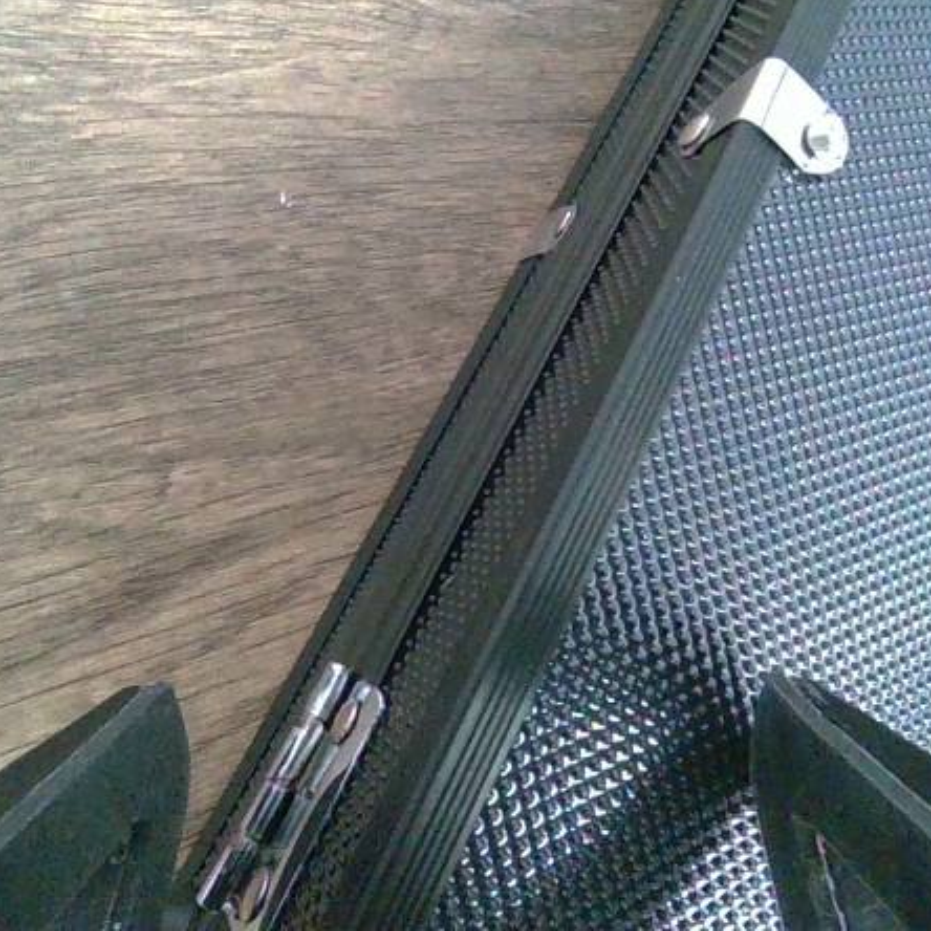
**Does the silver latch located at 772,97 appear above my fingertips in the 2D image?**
Yes.

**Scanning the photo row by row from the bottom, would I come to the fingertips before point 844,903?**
No.

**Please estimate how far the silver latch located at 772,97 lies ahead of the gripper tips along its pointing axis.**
About 1.6 in along the axis.

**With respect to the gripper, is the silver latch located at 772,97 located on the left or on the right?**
Right, judging by the image.

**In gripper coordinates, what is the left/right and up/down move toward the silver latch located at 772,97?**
You'd move 1.5 in right and 2.6 in up.

